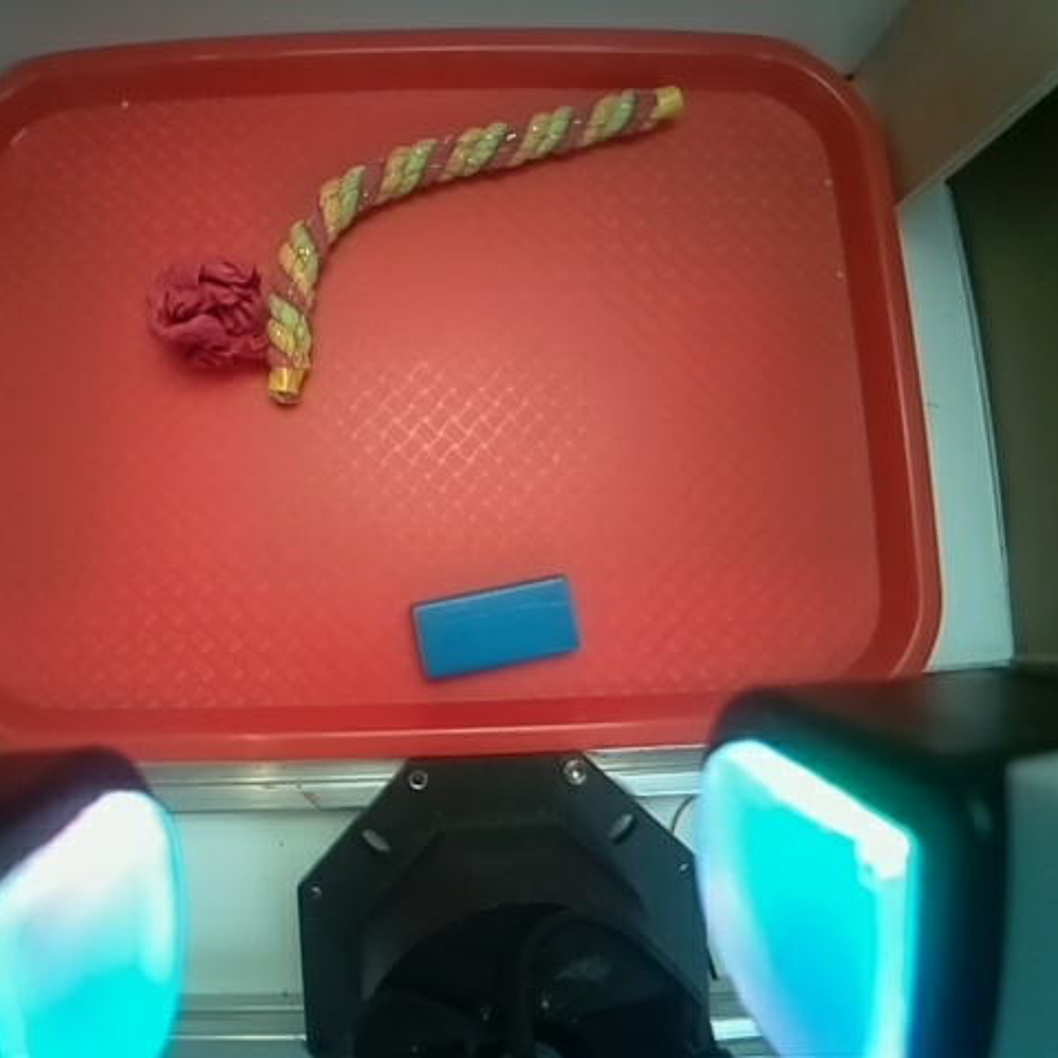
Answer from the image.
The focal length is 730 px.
Up or down in the image: which way must the red tray at (657,441) move to reach the small blue block at (497,627)?
down
On the image's horizontal axis, does the red tray at (657,441) fall left or right of the small blue block at (497,627)?
right
Does the small blue block at (497,627) exceed the width that fits between gripper fingers opened to 1 centimetre?
yes
